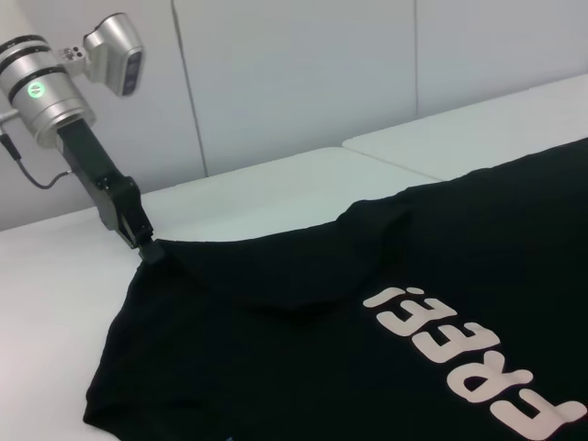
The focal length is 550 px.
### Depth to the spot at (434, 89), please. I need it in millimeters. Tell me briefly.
Depth: 980 mm.

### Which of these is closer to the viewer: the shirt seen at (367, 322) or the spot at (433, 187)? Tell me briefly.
The shirt seen at (367, 322) is closest.

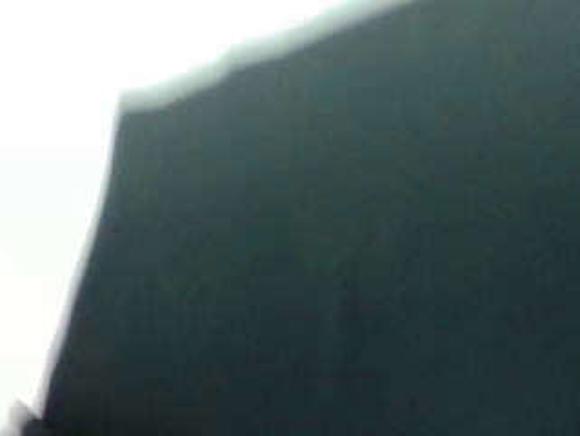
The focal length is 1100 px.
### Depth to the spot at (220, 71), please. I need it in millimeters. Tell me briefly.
Depth: 587 mm.

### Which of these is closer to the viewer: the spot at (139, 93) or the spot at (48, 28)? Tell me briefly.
The spot at (139, 93) is closest.

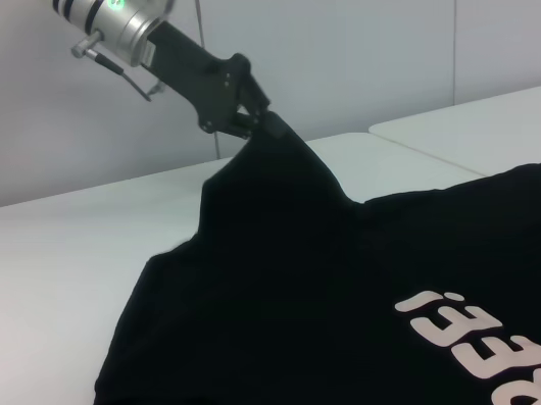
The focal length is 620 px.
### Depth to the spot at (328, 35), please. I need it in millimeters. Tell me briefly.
Depth: 865 mm.

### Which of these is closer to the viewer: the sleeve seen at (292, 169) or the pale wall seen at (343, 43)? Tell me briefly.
The sleeve is closest.

